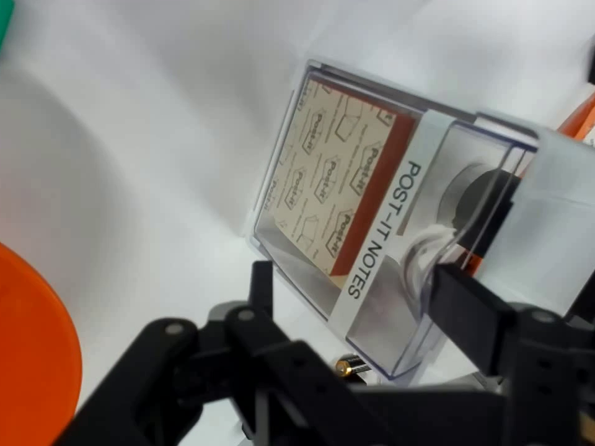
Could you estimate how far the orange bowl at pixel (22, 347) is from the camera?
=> about 18.5 cm
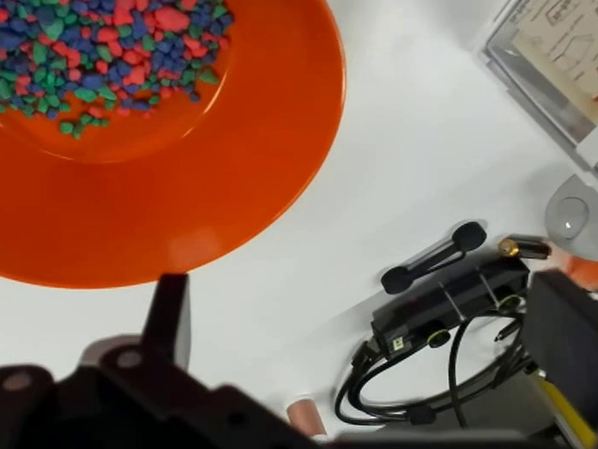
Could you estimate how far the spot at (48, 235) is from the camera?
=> about 27.5 cm
